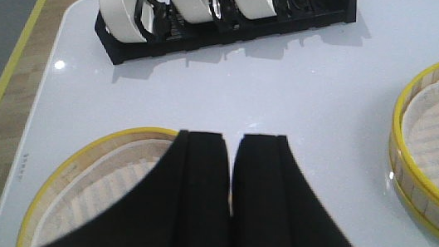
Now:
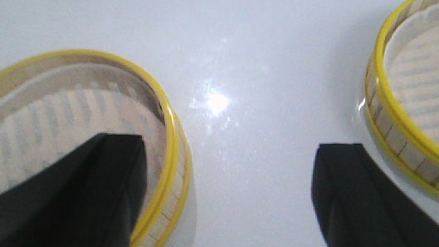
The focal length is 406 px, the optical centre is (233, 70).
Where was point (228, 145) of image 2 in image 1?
hidden
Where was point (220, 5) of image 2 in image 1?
[257, 85]
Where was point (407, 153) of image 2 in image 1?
[430, 211]
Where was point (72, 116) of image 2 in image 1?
hidden
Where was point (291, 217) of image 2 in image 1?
out of view
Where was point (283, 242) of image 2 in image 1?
out of view
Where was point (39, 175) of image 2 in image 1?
on the gripper
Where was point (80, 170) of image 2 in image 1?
on the gripper
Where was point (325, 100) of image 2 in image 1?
[355, 166]
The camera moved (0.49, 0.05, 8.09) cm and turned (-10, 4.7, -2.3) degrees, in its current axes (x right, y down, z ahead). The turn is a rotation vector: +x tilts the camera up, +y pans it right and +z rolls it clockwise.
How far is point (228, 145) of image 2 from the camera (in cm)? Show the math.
Match in image 1: hidden, so can't triangulate
Depth ≈ 39.9 cm
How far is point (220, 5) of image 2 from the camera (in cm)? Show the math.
Match in image 1: (257, 85)
Lens distortion: small
Corrected for the turn = (257, 85) rotated by (10, -4.7, 2.3) degrees = (224, 14)
Disparity in y = 14 − 5 = 9 px, too small to triangulate
Depth ≈ 50.0 cm
